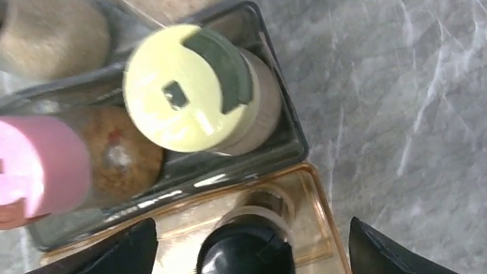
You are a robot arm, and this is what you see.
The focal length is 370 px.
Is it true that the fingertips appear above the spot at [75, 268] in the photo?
Yes.

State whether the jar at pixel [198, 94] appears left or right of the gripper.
Going by the photo, left.

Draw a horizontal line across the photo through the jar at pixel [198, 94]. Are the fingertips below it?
Yes.

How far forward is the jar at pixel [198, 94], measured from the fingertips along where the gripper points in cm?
3.0 cm from the fingertips.

